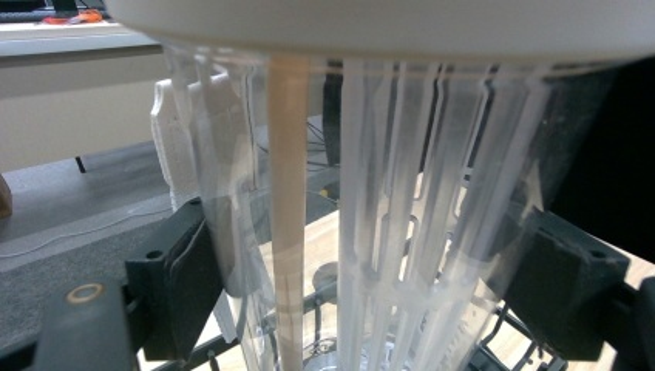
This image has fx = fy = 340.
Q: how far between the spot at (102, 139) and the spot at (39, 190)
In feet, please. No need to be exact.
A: 2
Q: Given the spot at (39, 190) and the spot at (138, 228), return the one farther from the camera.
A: spot at (39, 190)
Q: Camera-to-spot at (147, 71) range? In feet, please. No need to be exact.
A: 4
